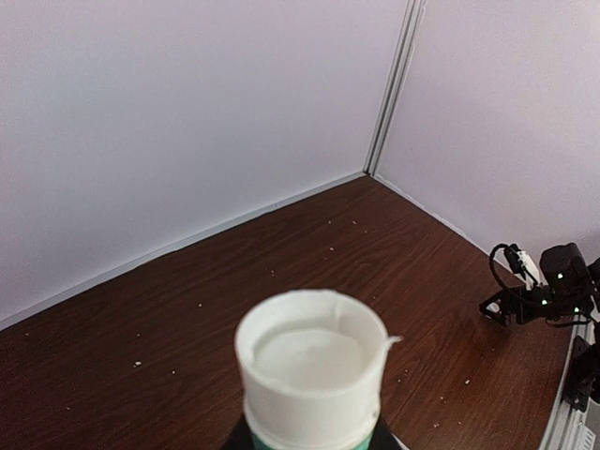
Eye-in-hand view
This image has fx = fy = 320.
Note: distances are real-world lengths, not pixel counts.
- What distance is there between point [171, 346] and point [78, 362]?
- About 15.0 cm.
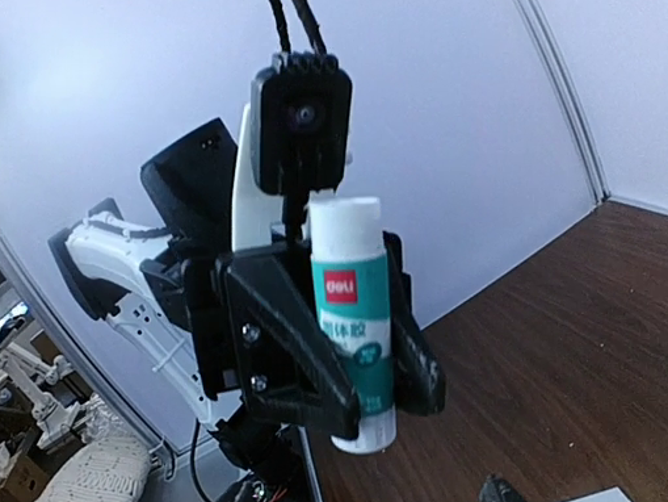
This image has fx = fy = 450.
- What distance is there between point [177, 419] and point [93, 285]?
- About 41.6 cm.
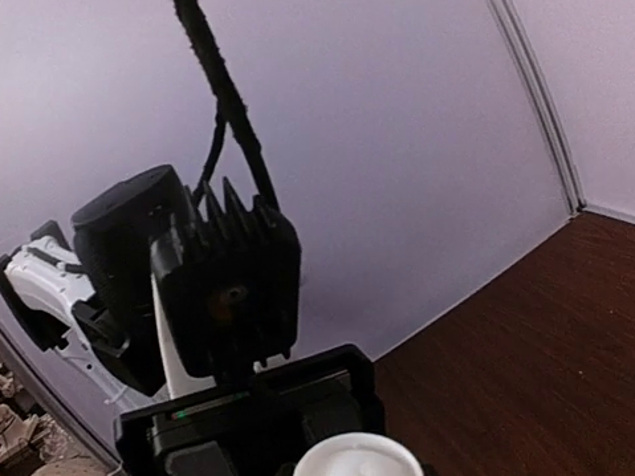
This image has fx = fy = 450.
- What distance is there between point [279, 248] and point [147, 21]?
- About 60.1 cm.
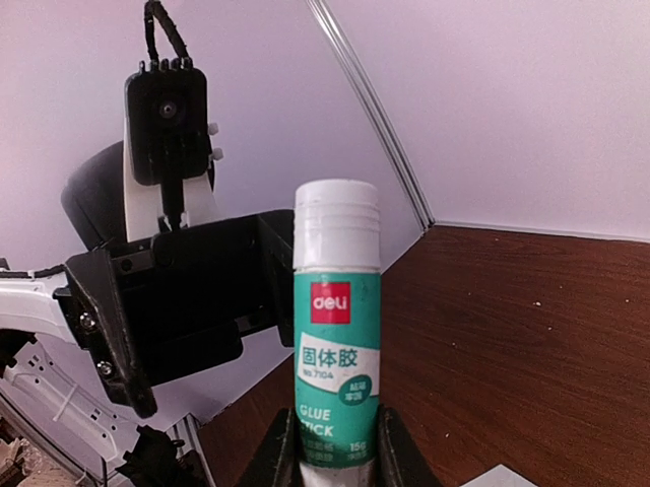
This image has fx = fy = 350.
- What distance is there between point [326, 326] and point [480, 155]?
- About 65.0 cm.
